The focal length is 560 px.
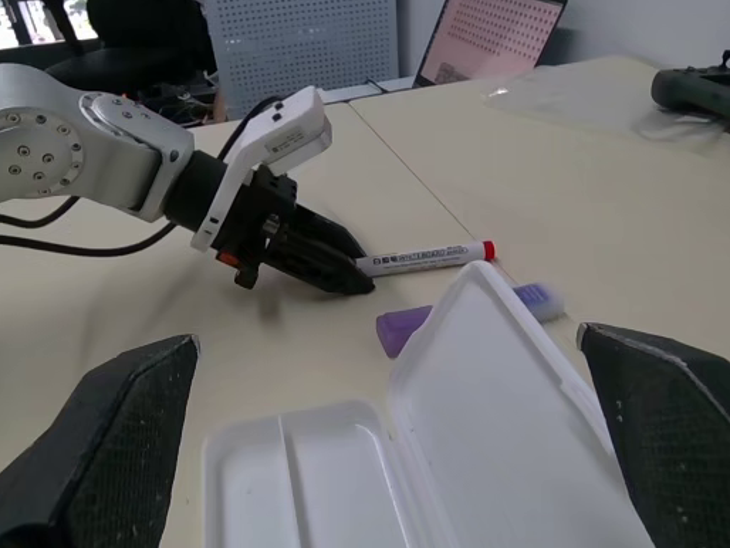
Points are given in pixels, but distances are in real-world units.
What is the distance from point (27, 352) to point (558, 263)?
0.356 metres

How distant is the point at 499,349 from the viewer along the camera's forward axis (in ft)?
0.689

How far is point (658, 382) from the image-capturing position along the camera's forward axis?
0.262 ft

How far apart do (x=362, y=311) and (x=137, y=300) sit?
0.510 feet

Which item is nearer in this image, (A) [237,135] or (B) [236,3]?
(A) [237,135]

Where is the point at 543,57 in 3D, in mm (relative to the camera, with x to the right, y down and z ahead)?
(288, -350, 927)

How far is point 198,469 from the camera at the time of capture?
26.2 cm

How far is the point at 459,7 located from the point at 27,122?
92.9cm

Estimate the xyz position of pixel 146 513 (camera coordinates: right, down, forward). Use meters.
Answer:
(-0.030, 0.033, 0.074)

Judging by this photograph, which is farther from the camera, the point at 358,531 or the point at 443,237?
the point at 443,237

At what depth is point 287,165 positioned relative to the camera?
326mm

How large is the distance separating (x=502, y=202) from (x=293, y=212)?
205 mm

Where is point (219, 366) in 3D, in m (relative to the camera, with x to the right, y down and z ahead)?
(-0.085, 0.054, 0.320)

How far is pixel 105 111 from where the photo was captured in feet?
1.007

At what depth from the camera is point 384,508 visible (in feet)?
0.787

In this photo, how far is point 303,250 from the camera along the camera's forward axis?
0.353m

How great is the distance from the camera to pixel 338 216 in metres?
0.467

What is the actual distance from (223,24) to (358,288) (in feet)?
3.528

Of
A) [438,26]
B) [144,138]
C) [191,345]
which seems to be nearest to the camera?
[191,345]

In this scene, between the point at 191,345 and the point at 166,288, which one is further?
the point at 166,288

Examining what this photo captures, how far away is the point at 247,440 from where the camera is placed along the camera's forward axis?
0.908 ft

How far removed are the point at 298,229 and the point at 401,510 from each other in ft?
0.620

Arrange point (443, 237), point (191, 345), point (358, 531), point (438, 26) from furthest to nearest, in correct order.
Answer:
point (438, 26) → point (443, 237) → point (358, 531) → point (191, 345)
